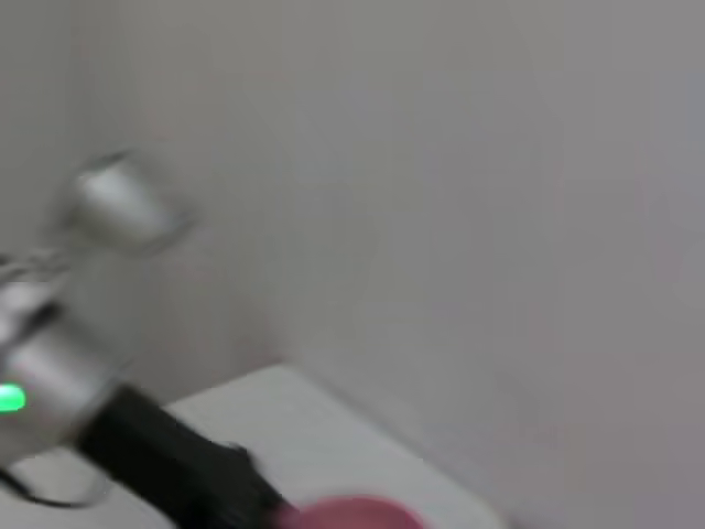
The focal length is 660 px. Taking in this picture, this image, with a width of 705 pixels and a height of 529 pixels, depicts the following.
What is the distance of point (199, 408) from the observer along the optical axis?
0.728 m

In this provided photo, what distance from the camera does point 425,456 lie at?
600 mm

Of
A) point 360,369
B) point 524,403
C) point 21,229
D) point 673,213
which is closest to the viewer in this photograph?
point 673,213

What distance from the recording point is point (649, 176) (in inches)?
13.94

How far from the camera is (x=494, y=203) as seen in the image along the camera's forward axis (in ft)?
1.476

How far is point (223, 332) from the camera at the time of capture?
929 millimetres

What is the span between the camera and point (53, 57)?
1.032 metres

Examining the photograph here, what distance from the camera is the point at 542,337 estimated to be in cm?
44.4

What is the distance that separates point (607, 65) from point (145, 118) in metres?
0.756

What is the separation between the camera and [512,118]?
0.420 metres

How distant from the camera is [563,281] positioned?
0.418 m

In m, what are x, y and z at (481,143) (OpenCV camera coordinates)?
(0.081, -0.082, 0.446)

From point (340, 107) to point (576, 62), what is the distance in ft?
0.775

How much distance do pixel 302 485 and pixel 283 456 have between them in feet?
0.158

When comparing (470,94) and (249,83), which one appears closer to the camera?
(470,94)

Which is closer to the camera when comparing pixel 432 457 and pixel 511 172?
pixel 511 172

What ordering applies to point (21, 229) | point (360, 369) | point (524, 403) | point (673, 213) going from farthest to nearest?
point (21, 229) > point (360, 369) > point (524, 403) > point (673, 213)

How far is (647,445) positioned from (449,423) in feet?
0.606

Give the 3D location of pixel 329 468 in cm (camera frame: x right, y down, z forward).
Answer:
(-2.7, 18.5, 61.2)

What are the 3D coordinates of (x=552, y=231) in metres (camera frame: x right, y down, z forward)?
(0.119, -0.021, 0.416)

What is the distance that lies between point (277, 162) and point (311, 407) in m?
0.258

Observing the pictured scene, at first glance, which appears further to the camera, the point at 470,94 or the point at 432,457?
the point at 432,457

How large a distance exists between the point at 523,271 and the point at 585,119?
0.110m
